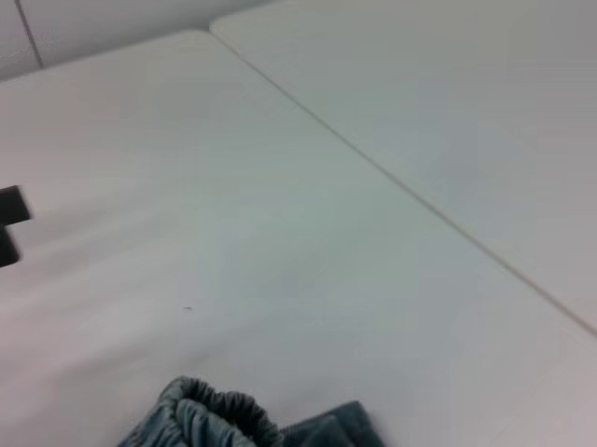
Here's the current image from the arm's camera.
Is the point at (324, 190) less than 15 in away from where the picture was taken?
[a] Yes
[b] No
b
What's the z-distance of the point at (159, 291) from the camera?
[a] 9.3 in
[b] 15.6 in
b
depth of the point at (389, 225)
[a] 38.1 in
[b] 7.9 in
[c] 17.3 in
c
The point at (551, 128) further away than the point at (522, 208)?
[a] Yes
[b] No
a
What distance is the point at (389, 61) from the camera at?
[a] 11.3 in
[b] 24.7 in
b
Can you measure the point at (389, 61) to the point at (159, 291)?
[a] 14.9 in
[b] 7.0 in
a
